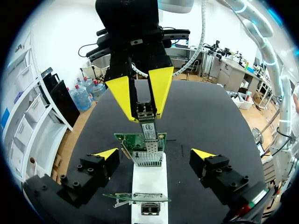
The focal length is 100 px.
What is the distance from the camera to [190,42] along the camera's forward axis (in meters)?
1.959

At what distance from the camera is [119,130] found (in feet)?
0.972

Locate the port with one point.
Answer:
(150,211)

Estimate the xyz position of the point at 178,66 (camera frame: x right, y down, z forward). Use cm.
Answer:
(68.1, -129.8, 239.2)

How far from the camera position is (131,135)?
121 millimetres

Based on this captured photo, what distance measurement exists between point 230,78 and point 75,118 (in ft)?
9.294

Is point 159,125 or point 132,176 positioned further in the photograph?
point 159,125

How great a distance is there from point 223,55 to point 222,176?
7.300 ft

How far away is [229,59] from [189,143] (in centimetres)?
283.0

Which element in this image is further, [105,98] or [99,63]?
[99,63]

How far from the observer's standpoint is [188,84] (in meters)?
0.498

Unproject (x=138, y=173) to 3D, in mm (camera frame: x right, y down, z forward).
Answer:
(-36, 137, 196)

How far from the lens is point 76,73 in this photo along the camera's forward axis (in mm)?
1494

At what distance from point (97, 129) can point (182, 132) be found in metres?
0.284

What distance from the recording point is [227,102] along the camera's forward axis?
39.9 centimetres

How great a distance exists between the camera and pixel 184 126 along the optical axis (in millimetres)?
304

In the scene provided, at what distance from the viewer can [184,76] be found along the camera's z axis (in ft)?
7.509

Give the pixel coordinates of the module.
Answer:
(148,122)

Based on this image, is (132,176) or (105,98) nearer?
(132,176)
